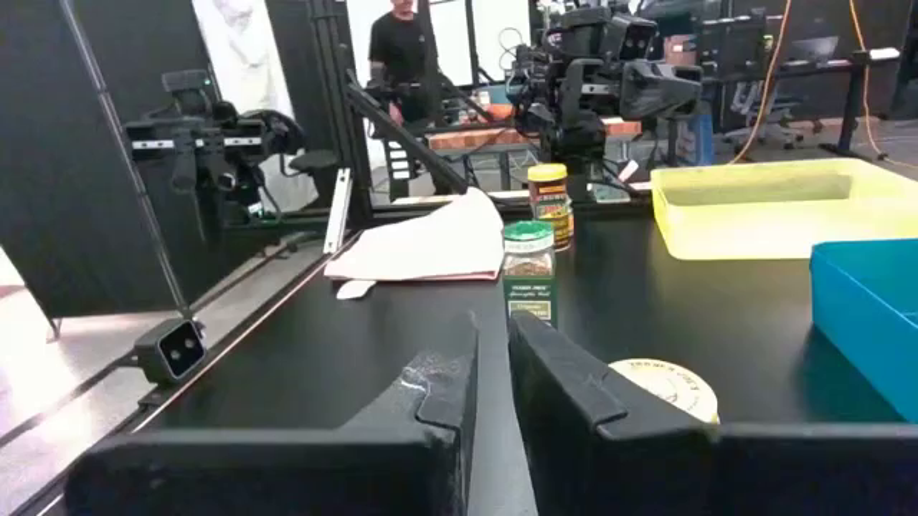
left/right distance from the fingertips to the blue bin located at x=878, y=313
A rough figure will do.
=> Right 258 mm.
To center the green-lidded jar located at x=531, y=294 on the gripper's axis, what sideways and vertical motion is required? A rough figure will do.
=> Right 50 mm, down 111 mm.
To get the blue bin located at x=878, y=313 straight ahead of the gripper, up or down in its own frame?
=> Down.
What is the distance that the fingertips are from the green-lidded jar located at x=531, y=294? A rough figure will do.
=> Approximately 286 mm.
